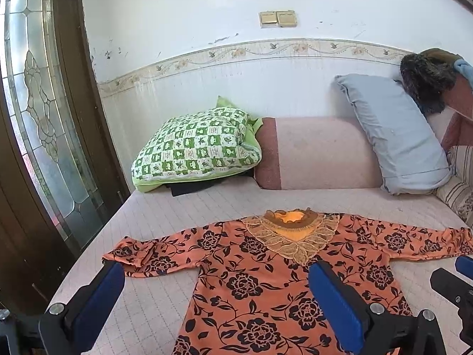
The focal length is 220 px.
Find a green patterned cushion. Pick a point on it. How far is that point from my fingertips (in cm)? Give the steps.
Where the fingertips would meet: at (214, 255), depth ≈ 13.1 cm
Green patterned cushion: at (214, 143), depth ≈ 69.5 cm
Ahead = object depth − fingertip depth = 69.5 − 13.1 = 56.4 cm
Right of the fingertips ≈ 0.0 cm
Down from the fingertips ≈ -21.6 cm
Distance = √(ahead² + right² + down²) = √(56.4² + 0.0² + (-21.6)²) = 60.4 cm
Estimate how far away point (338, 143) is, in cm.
71.9
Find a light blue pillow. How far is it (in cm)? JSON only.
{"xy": [399, 162], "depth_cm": 53.5}
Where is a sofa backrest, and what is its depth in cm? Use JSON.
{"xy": [307, 153], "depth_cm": 75.1}
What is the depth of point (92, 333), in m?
0.066
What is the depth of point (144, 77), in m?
1.021
